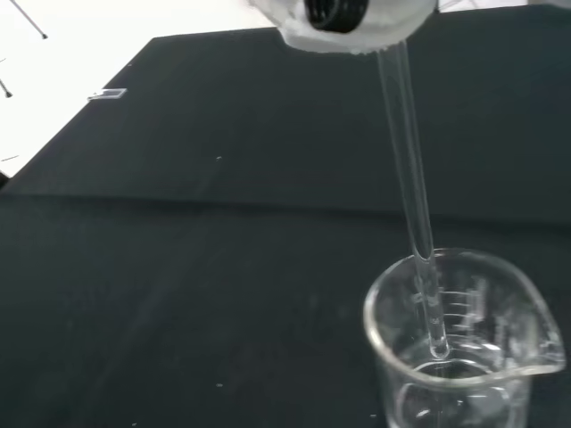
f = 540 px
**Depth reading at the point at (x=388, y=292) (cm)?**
23.8 cm

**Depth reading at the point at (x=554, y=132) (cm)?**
43.2 cm

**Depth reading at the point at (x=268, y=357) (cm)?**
33.8 cm

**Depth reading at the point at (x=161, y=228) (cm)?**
45.4 cm

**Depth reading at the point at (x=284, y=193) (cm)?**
45.1 cm

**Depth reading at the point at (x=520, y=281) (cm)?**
22.1 cm

